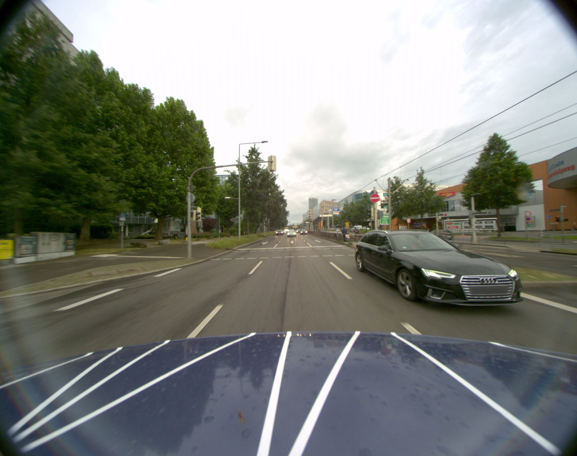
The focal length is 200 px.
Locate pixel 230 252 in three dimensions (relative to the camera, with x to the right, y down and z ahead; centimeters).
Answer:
(-467, 173, 1598)

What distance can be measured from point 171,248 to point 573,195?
79.7 m

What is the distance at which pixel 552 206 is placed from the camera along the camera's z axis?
160 ft

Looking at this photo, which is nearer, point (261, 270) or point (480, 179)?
point (261, 270)

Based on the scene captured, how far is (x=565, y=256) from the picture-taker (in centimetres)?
1050

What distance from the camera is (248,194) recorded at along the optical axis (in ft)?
96.3

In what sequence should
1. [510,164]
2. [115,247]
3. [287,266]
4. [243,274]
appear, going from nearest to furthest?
1. [243,274]
2. [287,266]
3. [115,247]
4. [510,164]

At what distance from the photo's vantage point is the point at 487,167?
26559 mm

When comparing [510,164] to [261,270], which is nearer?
[261,270]

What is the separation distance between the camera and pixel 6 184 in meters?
10.9

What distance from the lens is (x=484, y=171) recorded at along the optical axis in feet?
87.2

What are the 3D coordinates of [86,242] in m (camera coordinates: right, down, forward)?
(-18.21, 1.13, 18.19)

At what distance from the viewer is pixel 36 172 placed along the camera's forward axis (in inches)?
357

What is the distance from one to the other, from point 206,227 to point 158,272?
63094mm

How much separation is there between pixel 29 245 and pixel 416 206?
48.4m

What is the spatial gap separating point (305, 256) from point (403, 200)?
4654cm

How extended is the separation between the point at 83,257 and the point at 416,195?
158 ft

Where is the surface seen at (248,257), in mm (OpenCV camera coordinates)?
(-2598, 1695, 12720)

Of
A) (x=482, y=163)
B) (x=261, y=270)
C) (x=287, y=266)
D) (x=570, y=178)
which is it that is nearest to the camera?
(x=261, y=270)

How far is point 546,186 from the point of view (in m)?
50.1

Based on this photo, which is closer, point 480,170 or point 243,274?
point 243,274

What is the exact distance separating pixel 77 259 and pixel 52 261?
903 mm

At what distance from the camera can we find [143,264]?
10.3 metres
